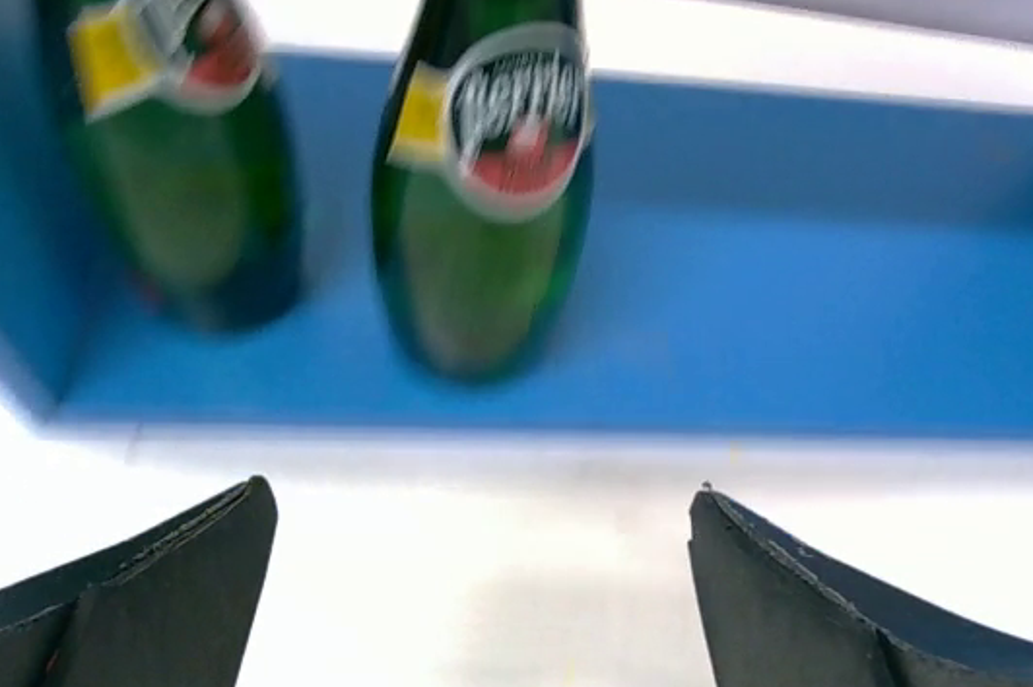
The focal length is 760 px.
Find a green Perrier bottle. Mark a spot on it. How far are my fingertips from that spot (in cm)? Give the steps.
Where the fingertips would meet: at (479, 504), depth ≈ 14.9 cm
Green Perrier bottle: at (480, 195), depth ≈ 19.7 cm
Ahead = object depth − fingertip depth = 19.7 − 14.9 = 4.8 cm
Right of the fingertips ≈ -0.2 cm
Down from the fingertips ≈ -7.4 cm
Total distance = √(ahead² + right² + down²) = √(4.8² + (-0.2)² + (-7.4)²) = 8.8 cm
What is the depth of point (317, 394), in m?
0.276
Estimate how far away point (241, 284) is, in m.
0.260
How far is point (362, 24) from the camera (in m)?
0.381
